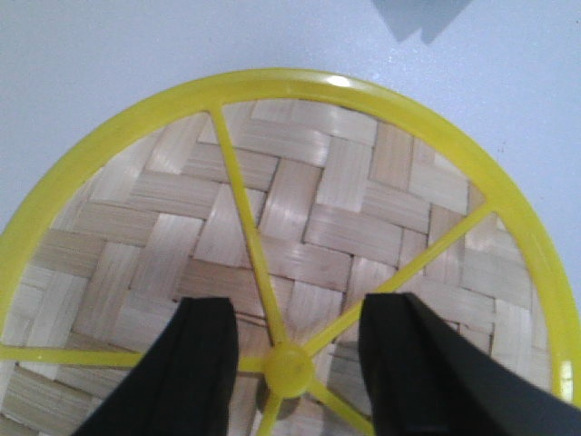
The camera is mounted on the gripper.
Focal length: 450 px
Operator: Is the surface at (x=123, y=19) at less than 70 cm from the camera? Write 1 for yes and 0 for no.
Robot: 1
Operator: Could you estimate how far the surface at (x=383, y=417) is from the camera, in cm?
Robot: 8.6 cm
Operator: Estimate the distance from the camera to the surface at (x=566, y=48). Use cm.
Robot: 33.7 cm
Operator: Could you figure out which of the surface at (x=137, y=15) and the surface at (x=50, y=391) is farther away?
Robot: The surface at (x=137, y=15)
